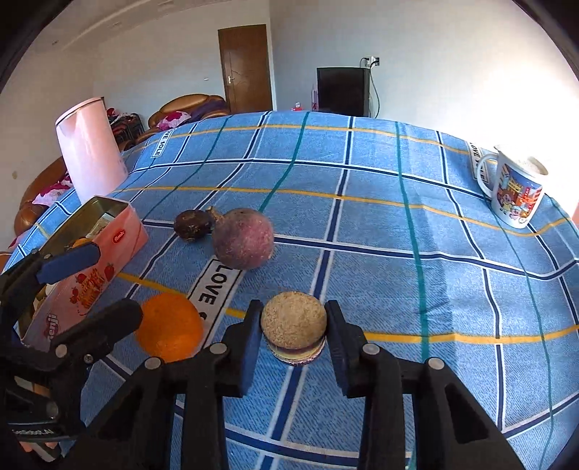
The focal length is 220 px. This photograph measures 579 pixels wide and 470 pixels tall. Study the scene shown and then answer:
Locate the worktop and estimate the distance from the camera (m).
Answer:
(398, 253), 0.174 m

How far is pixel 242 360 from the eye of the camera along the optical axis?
2.87 inches

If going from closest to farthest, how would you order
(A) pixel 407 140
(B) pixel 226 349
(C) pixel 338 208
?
1. (B) pixel 226 349
2. (C) pixel 338 208
3. (A) pixel 407 140

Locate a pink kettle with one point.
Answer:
(91, 156)

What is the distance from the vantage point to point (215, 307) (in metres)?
0.151

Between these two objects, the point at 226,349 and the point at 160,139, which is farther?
the point at 160,139

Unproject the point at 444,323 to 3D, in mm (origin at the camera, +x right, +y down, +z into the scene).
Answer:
(106, 52, 122)

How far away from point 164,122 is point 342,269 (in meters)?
3.668

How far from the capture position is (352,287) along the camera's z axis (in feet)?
0.511

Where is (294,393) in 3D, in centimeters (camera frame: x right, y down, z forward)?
(0.1, 8.2, 10.7)

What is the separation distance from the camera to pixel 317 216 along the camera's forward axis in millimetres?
220

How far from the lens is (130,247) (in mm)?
190

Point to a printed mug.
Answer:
(516, 195)

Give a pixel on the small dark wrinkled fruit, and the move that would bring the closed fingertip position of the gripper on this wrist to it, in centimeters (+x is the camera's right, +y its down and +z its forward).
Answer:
(194, 225), offset (-9.3, -5.9, 6.4)

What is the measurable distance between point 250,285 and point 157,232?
0.141m

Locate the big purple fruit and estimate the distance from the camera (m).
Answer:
(243, 239), 0.149 m

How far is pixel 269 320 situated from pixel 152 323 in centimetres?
7.2

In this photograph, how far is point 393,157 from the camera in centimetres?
28.6

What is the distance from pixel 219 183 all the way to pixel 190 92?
4.148 meters

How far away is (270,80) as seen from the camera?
334.6cm

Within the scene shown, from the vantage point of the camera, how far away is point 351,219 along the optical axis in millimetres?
212

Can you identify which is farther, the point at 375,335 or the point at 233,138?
the point at 233,138
